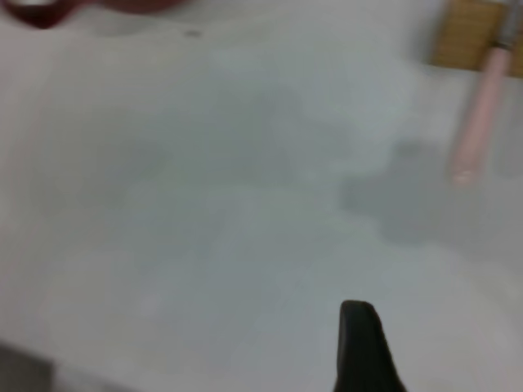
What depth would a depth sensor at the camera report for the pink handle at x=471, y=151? 27.7 centimeters
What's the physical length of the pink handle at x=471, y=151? 7.5 centimeters
